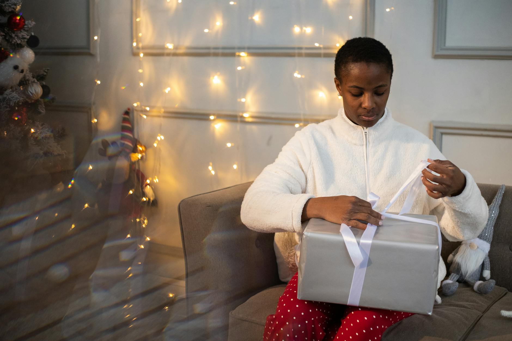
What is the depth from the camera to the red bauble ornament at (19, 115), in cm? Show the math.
Edges: (20, 106), (20, 125)
Real span across the view ≈ 8.9 cm
Span in the image = 125 - 106 = 19 px
Focal length ≈ 440 px
Depth = focal length * real span / span in the image = 440 * 8.9 / 19 = 206.1 cm
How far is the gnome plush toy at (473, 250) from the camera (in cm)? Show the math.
Edges: (500, 186), (489, 292)
Real span across the view ≈ 31.5 cm
Span in the image = sqrt((500 - 489)^2 + (292 - 186)^2) = 107 px
Depth = focal length * real span / span in the image = 440 * 31.5 / 107 = 129.5 cm
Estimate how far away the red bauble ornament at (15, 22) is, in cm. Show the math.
Edges: (7, 22), (25, 22)
Real span across the view ≈ 7.7 cm
Span in the image = 25 - 7 = 18 px
Depth = focal length * real span / span in the image = 440 * 7.7 / 18 = 188.2 cm
